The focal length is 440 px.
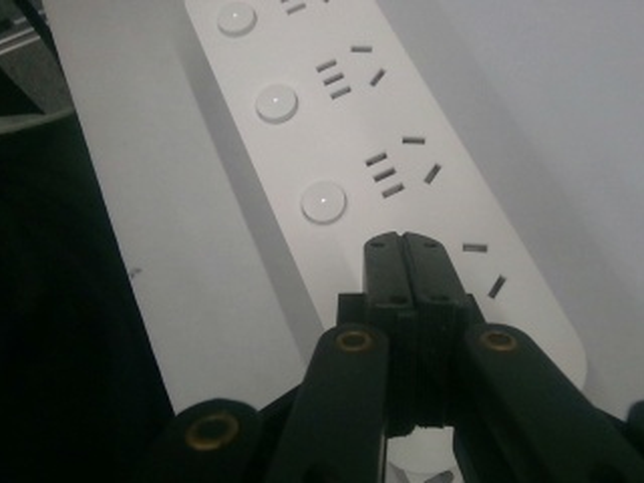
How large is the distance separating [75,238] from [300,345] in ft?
0.507

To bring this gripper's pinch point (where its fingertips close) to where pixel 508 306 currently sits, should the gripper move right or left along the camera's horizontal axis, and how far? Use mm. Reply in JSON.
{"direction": "right", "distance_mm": 39}

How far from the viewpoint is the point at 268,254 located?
0.578 ft

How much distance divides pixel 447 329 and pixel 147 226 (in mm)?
149

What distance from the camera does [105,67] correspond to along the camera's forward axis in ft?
0.706

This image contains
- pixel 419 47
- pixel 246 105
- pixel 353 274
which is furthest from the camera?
pixel 419 47

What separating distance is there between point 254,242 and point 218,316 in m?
0.032

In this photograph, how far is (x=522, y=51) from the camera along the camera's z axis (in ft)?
0.610

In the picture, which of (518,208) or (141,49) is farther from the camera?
(141,49)

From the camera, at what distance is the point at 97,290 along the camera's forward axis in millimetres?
226

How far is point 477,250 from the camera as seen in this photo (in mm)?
133

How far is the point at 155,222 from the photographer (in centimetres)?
18.8

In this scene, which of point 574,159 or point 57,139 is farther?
point 57,139

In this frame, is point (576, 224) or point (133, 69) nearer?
point (576, 224)

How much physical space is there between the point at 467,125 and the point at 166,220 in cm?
13.2

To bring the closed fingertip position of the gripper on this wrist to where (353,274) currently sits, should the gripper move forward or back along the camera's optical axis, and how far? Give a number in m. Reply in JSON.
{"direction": "forward", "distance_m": 0.026}

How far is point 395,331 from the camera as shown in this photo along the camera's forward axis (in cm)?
7.4

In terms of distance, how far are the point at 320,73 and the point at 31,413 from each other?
0.177 metres

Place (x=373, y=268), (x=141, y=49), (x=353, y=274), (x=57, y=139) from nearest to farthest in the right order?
1. (x=373, y=268)
2. (x=353, y=274)
3. (x=141, y=49)
4. (x=57, y=139)

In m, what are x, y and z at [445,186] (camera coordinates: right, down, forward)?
(0.041, -0.018, 0.141)

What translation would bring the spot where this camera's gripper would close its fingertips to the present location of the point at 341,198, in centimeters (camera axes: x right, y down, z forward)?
(-1.1, -2.1, 3.2)

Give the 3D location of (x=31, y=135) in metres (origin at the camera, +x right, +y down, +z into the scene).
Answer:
(-0.188, -0.069, 0.297)

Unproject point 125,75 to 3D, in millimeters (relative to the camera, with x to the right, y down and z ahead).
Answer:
(-92, -78, 212)

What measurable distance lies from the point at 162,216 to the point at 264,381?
0.081 metres

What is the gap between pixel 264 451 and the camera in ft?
0.182

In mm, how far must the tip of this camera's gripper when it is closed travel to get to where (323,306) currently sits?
33

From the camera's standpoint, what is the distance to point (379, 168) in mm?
146
